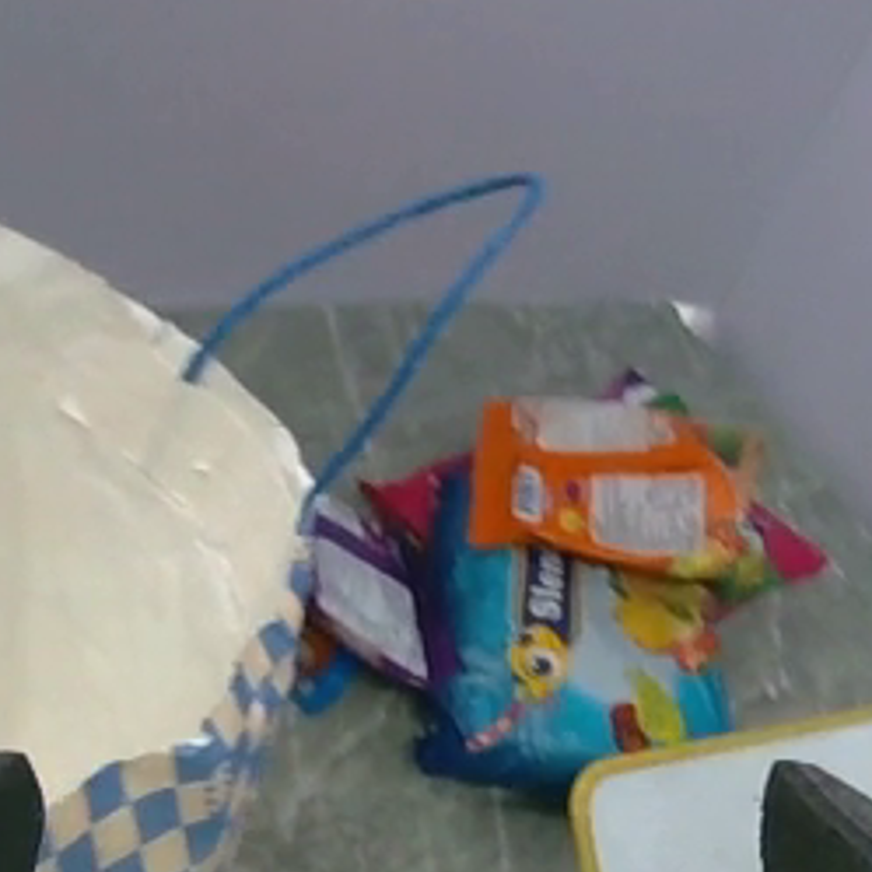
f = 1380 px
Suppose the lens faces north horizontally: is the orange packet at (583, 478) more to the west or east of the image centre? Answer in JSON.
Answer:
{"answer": "east"}
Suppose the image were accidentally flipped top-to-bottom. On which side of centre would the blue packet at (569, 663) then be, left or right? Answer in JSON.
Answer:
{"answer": "right"}
